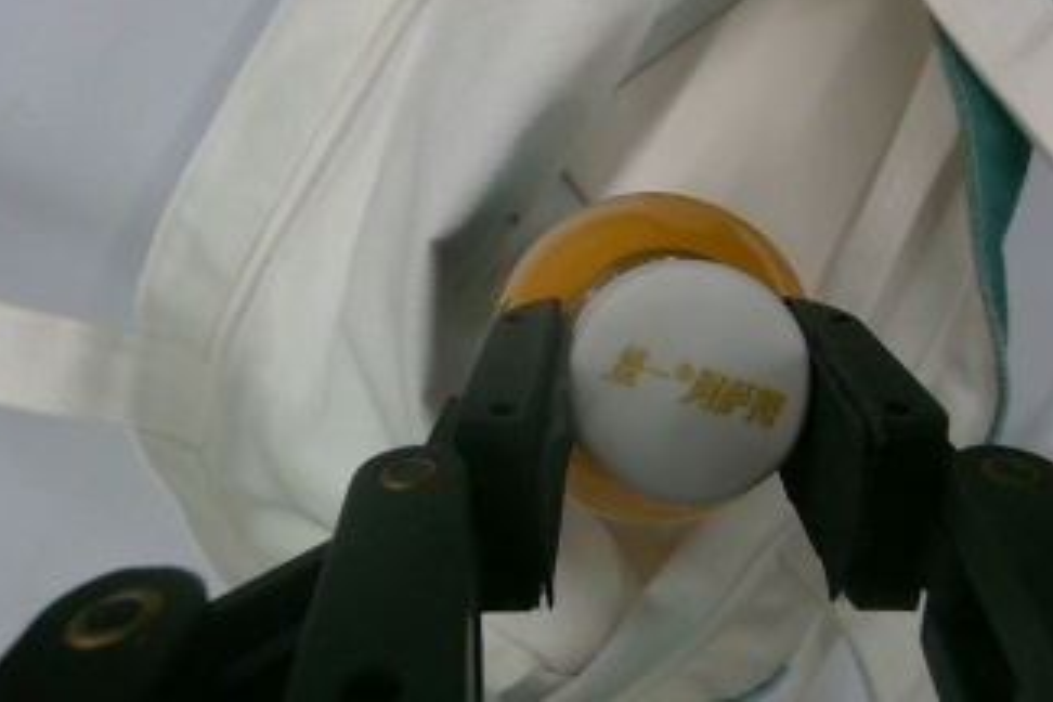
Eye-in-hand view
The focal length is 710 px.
(1) Grasp planning: width of the white cap in meters? A rough figure will do. Tell me briefly.
Solution: Probably around 0.03 m.
(2) What depth does the camera see the bottle at in meters? A rough figure will do. Tell me briefly.
Solution: About 0.09 m from the camera.
(3) What's the camera depth reading for the white cap in meters? A rough figure will do. Tell me briefly.
Solution: It's about 0.09 m away.
